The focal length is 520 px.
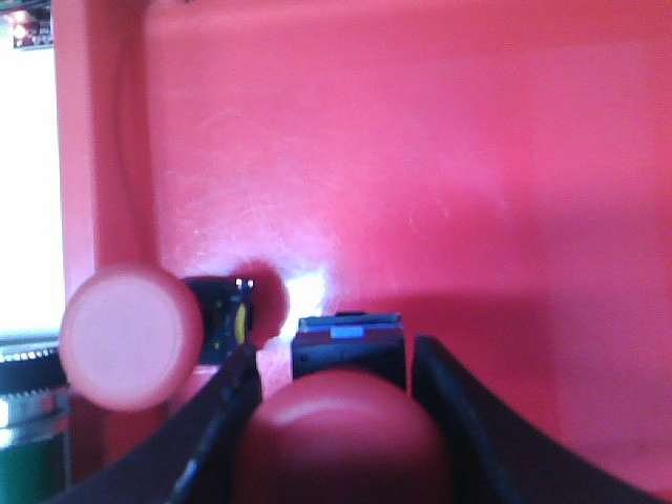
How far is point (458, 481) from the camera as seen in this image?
0.273 feet

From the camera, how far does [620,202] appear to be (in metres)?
0.21

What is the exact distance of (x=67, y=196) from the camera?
19.4cm

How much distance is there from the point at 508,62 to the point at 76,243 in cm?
18.4

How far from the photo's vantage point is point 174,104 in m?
0.22

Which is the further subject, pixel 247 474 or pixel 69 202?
pixel 69 202

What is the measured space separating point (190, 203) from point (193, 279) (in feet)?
0.16

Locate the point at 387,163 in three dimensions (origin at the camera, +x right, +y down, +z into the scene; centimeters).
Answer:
(2.3, -3.2, 21.5)

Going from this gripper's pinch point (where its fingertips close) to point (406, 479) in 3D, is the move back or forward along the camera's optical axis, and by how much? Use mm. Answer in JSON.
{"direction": "back", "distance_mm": 31}

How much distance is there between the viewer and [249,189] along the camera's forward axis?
21.8 cm

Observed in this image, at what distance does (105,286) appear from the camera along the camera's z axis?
0.14 m

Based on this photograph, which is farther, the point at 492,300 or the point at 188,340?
the point at 492,300

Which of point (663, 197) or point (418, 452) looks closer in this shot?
point (418, 452)

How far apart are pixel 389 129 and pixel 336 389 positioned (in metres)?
0.15

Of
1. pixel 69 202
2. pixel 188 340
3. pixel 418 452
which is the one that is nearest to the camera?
pixel 418 452

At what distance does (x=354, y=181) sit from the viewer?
0.21 m

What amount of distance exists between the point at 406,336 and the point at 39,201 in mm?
167

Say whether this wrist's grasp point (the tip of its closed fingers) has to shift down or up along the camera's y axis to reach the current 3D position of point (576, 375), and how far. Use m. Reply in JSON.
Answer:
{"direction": "down", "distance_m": 0.020}

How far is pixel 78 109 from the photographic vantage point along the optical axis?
0.647 feet

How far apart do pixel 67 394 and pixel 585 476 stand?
0.15 metres

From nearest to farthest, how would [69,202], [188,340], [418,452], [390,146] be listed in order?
[418,452]
[188,340]
[69,202]
[390,146]

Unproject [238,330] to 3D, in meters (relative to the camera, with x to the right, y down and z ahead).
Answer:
(-0.032, 0.031, 0.176)

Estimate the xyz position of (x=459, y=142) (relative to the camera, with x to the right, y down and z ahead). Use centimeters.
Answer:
(5.2, -4.0, 21.3)

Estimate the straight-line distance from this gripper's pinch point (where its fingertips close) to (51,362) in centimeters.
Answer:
9.6

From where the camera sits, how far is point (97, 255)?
0.19 meters

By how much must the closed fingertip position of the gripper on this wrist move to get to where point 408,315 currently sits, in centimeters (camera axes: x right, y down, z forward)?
(2.8, -0.2, 9.1)

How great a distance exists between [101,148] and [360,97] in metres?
0.10
